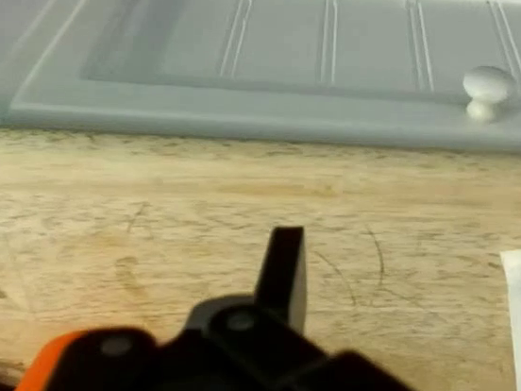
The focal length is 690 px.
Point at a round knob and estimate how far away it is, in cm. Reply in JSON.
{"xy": [487, 80], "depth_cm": 34.7}
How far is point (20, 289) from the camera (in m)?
0.353
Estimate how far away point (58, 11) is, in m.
0.437
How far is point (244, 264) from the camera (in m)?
0.344
